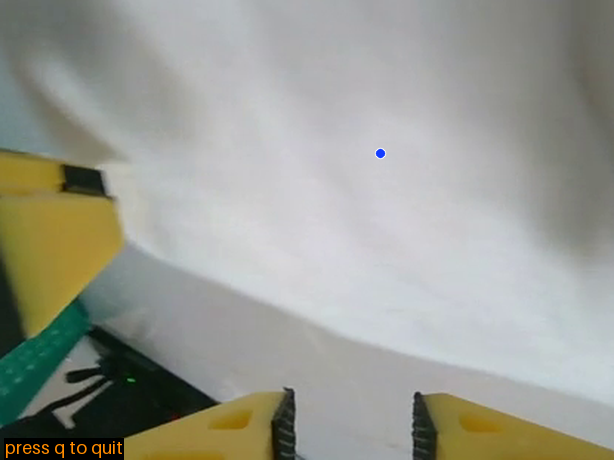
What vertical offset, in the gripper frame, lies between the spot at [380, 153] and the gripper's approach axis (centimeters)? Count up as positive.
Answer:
+1.5
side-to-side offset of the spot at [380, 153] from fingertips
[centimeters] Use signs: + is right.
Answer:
+0.7
